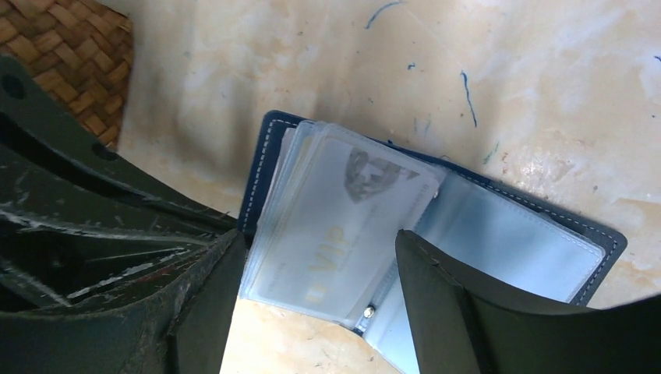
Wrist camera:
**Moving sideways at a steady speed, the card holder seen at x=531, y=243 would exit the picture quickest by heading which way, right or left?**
right

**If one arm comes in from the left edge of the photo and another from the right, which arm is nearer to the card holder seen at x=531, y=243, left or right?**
right

